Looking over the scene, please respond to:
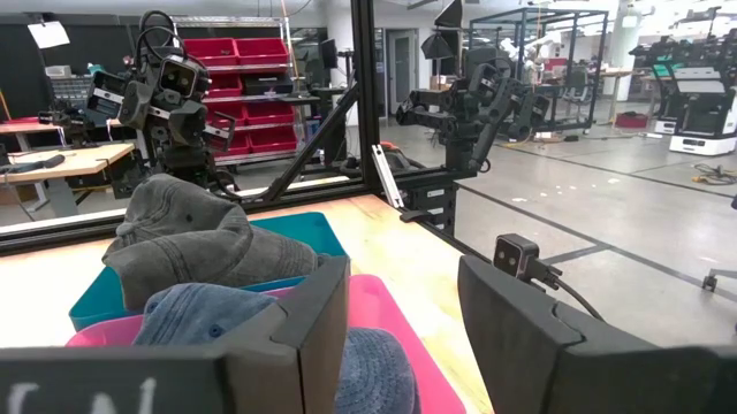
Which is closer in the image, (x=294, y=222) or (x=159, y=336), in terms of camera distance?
(x=159, y=336)

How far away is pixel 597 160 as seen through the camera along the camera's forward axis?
14.295 ft

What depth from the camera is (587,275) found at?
2.040 meters

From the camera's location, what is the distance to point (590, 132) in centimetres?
494.0

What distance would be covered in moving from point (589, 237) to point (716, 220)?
105.5 centimetres

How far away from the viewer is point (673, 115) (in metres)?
3.963

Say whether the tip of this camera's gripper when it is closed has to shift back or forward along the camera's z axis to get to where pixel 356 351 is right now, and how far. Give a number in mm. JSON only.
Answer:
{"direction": "forward", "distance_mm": 146}

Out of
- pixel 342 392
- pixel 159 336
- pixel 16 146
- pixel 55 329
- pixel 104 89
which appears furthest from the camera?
pixel 16 146

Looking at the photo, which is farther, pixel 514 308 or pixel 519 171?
pixel 519 171

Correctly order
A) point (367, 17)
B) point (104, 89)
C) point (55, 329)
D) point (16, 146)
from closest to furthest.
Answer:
1. point (55, 329)
2. point (104, 89)
3. point (367, 17)
4. point (16, 146)

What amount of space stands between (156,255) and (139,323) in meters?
0.062

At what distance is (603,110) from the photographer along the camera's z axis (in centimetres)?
478.7

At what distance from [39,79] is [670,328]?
518.3 cm

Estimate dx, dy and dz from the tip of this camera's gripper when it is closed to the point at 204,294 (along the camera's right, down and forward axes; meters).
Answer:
(-0.137, 0.045, 0.172)

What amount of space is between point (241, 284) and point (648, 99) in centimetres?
576.0

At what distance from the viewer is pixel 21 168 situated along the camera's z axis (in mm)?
1698

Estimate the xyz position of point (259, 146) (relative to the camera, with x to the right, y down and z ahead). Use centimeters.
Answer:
(-112.9, -64.1, 374.8)

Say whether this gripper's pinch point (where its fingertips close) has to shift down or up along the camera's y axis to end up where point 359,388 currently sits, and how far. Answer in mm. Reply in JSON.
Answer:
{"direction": "down", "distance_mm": 89}

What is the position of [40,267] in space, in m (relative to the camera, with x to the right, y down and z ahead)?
(-0.515, 0.089, 0.574)

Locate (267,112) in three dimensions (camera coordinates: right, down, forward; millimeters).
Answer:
(-1032, -974, 3690)

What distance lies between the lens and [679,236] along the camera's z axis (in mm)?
2433

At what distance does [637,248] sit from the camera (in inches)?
89.82

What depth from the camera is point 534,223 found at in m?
2.703

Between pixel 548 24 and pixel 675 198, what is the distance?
8.493ft

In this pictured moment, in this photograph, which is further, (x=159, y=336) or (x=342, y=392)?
(x=159, y=336)

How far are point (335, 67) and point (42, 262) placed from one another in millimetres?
3925

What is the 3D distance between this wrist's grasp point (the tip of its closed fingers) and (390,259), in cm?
43.2
